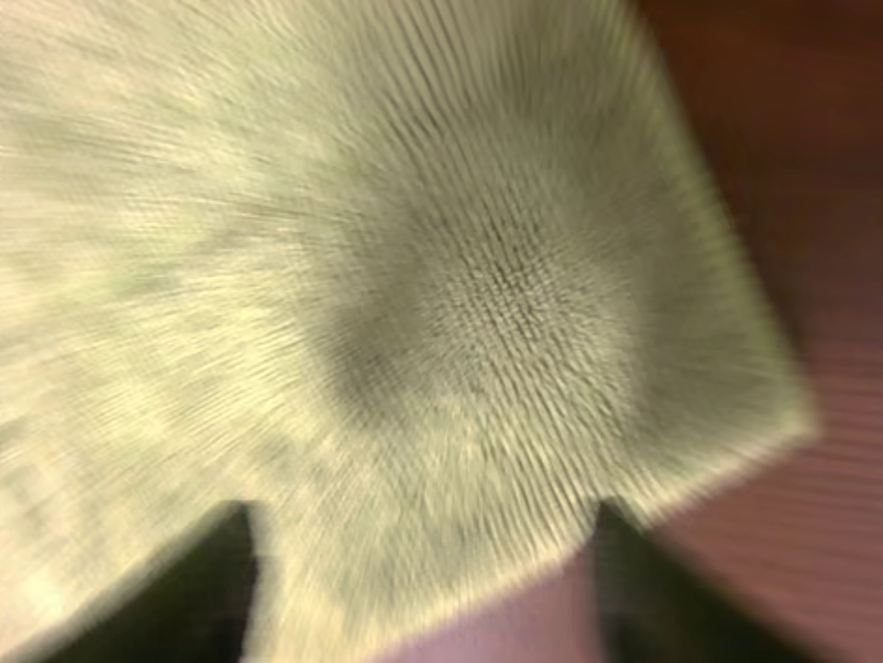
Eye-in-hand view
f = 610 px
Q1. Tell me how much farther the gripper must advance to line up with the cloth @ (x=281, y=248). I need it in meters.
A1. About 0.046 meters

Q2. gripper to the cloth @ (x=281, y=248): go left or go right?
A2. Left

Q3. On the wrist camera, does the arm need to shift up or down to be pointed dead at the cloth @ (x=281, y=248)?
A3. Up

